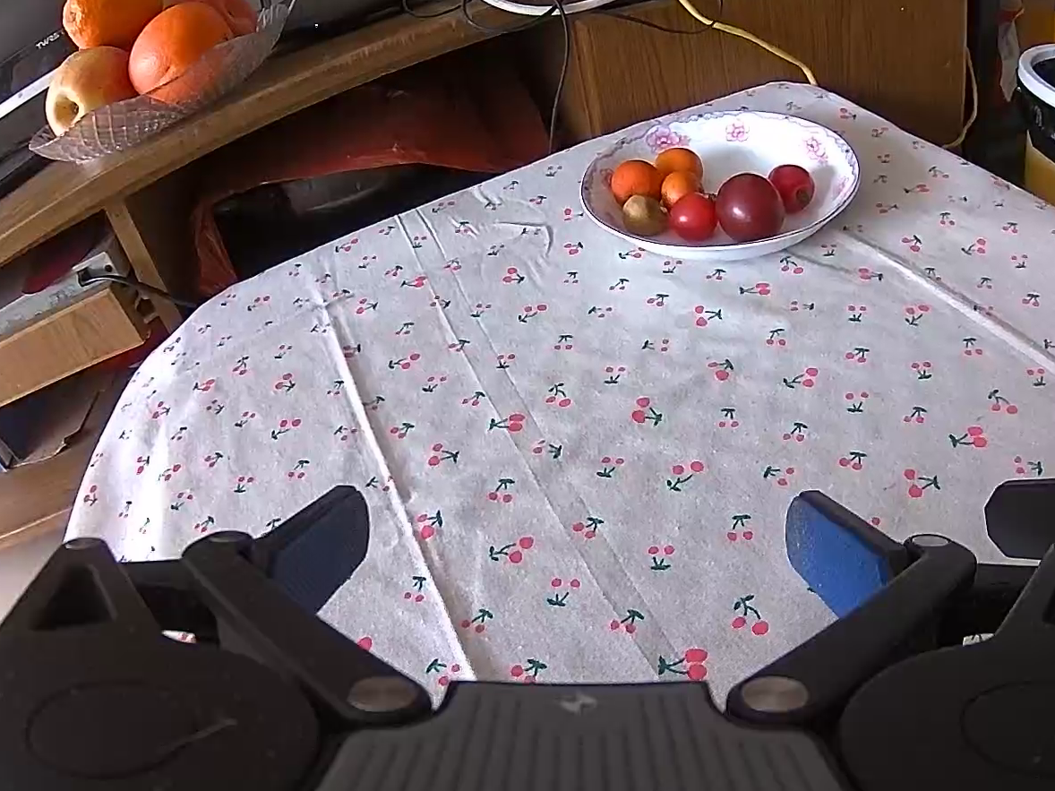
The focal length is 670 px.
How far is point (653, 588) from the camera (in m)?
0.24
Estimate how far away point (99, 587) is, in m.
0.07
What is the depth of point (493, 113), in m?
0.67
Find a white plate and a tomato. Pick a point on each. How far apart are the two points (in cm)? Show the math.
White plate: pixel (733, 141), depth ≈ 47.7 cm
Tomato: pixel (749, 205), depth ≈ 37.0 cm
Difference across the image ≈ 7.5 cm
Depth difference = 47.7 - 37.0 = 10.7 cm
Total distance = √(difference across the image² + depth difference²) = √(7.5² + 10.7²) = 13.1 cm
